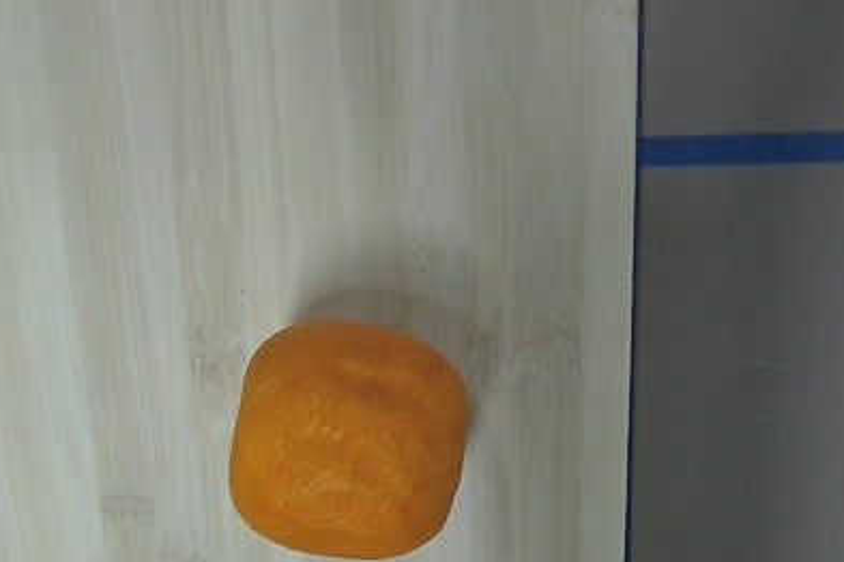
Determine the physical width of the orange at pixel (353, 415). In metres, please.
The width across the orange at pixel (353, 415) works out to 0.066 metres.
